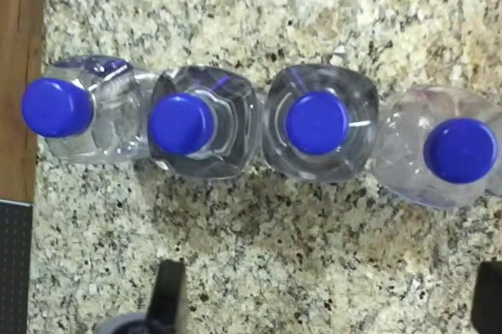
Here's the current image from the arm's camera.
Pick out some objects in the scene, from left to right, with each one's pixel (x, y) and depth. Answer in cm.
- clear plastic bottle: [93, 109], 28.7 cm
- clear plastic bottle: [203, 122], 25.6 cm
- clear plastic bottle: [320, 121], 24.7 cm
- clear plastic bottle: [436, 147], 24.1 cm

